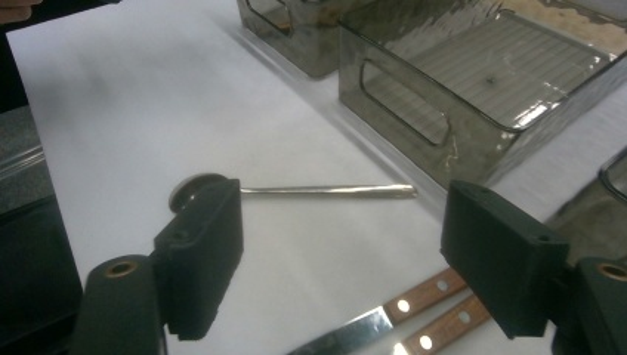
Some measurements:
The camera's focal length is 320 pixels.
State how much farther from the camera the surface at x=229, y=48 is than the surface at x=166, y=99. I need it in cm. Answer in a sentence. That's about 4.7cm.
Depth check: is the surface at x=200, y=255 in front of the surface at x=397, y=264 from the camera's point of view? Yes
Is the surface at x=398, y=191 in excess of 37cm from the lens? No
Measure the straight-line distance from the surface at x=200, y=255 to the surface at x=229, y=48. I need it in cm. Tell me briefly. Best guess: 33.8cm.
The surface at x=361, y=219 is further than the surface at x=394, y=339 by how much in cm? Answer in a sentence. That's about 4.5cm.
